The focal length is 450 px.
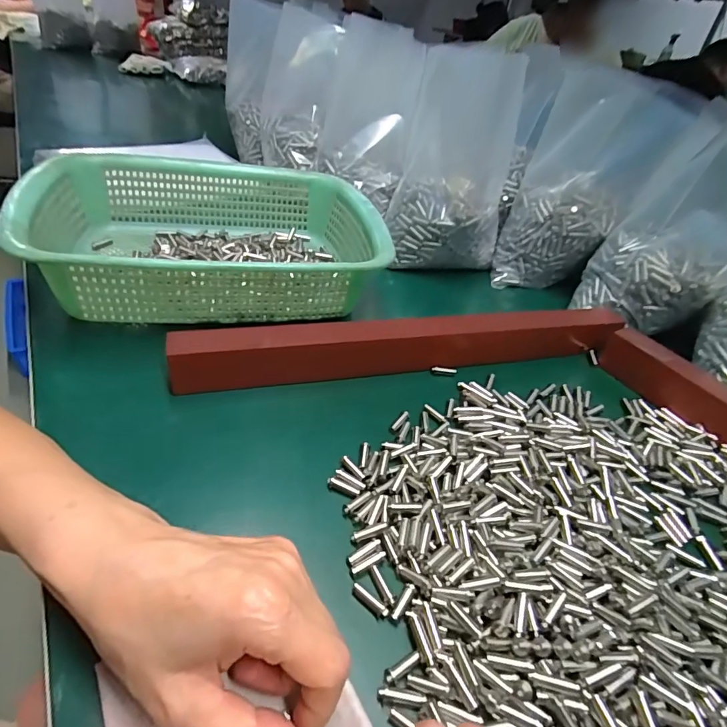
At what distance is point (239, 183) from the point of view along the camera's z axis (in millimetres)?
495

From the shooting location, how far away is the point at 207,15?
1.197m

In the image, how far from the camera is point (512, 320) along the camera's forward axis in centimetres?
39.3

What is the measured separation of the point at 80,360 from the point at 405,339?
0.249 metres

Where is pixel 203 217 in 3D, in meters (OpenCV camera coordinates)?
(-0.178, -0.163, 0.501)

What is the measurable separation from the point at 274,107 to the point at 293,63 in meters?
0.065

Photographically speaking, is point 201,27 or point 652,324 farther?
point 201,27

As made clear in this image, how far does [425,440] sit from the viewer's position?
315 millimetres

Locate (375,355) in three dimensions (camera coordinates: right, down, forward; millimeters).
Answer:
(10, -6, 357)

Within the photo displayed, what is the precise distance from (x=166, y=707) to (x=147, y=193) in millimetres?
461

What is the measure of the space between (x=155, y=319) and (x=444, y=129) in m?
0.369

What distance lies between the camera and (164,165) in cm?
46.5

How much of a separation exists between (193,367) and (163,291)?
75 mm

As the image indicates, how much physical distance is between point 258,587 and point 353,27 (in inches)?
23.74

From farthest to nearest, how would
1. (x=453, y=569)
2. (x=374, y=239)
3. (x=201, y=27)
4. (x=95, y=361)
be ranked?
(x=201, y=27) → (x=374, y=239) → (x=95, y=361) → (x=453, y=569)

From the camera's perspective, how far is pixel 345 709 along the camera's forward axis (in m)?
0.189

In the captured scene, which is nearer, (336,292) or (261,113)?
(336,292)

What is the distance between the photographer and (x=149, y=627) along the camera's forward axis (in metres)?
0.161

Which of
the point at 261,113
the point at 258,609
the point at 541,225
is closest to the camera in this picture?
the point at 258,609

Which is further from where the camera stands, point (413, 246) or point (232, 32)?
point (232, 32)

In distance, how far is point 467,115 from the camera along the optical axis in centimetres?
47.6

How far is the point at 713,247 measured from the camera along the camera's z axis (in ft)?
1.368

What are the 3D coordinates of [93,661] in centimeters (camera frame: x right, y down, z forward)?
(-11.4, 12.6, 18.9)
